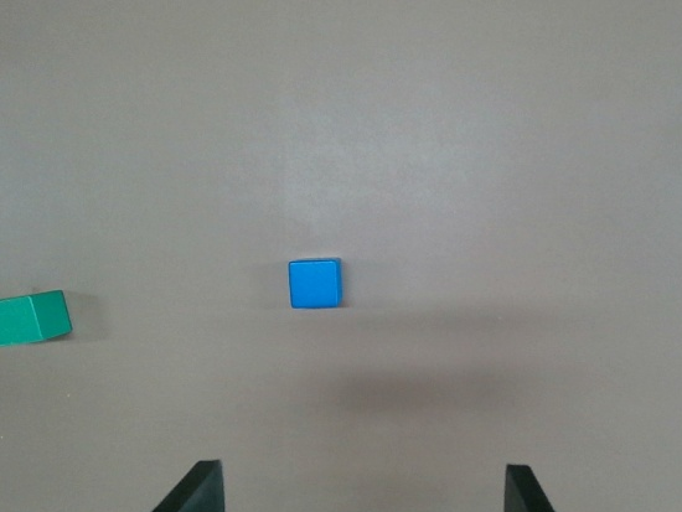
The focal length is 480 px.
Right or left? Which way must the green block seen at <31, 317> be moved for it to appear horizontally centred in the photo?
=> Right.
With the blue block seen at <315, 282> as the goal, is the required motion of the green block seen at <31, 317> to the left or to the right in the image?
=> Right.
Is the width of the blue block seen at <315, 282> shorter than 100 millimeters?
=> Yep.
